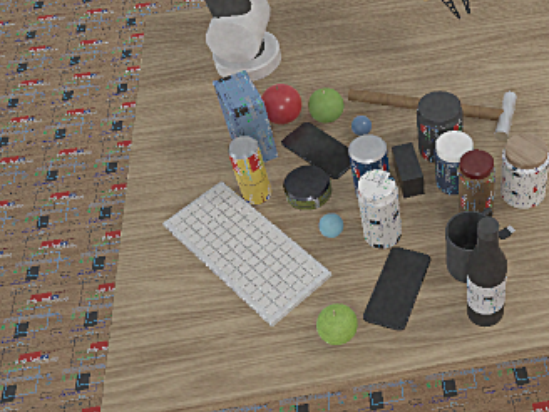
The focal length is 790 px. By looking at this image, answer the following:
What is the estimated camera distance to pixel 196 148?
1.582 meters

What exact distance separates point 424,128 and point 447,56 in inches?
12.39

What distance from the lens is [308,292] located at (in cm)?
131.6

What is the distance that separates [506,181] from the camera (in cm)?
131.5

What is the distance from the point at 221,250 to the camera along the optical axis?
139.5 cm

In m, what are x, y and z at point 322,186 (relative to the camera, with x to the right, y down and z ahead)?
(0.086, -0.034, 1.418)

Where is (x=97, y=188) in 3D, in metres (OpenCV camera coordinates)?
(-0.518, -0.056, 2.516)

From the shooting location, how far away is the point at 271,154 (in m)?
1.518

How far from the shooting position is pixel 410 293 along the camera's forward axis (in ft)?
4.191

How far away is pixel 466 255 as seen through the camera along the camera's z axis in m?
1.215

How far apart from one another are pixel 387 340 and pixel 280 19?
0.854 m

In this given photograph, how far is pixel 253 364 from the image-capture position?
1.267 meters

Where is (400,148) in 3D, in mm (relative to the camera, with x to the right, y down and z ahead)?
(229, -105, 1422)

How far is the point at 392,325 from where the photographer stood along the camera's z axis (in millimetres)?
1249
